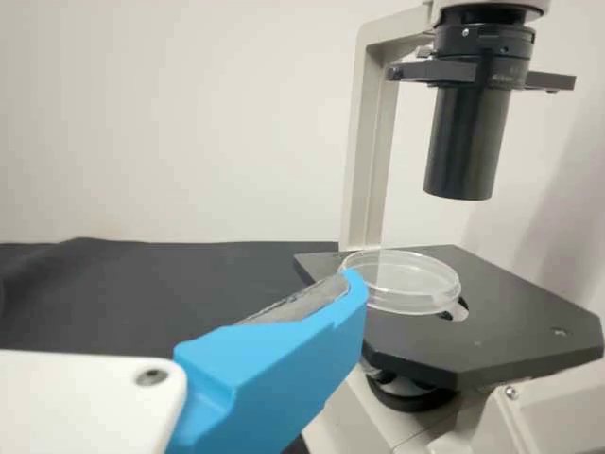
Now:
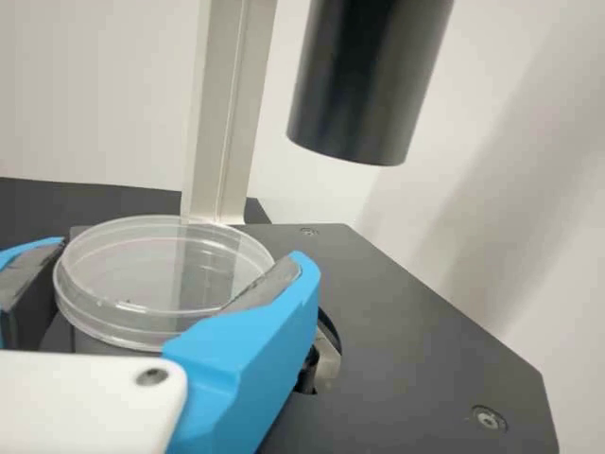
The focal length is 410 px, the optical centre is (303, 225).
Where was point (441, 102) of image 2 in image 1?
[518, 153]
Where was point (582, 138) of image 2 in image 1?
out of view
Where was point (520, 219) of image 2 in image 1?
[582, 224]
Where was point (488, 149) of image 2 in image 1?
[554, 181]
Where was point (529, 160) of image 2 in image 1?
[582, 184]
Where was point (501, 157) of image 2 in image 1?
[564, 185]
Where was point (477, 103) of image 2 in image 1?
[543, 151]
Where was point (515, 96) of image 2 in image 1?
[567, 144]
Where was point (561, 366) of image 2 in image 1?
out of view
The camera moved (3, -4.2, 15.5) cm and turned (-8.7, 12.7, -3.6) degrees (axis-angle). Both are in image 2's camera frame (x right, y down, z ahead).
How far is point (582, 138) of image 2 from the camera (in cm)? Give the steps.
Same point in image 1: out of view, so can't triangulate
Estimated depth ~ 20.7 cm
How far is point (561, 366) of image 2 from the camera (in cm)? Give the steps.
Same point in image 1: out of view, so can't triangulate
Estimated depth ~ 21.3 cm
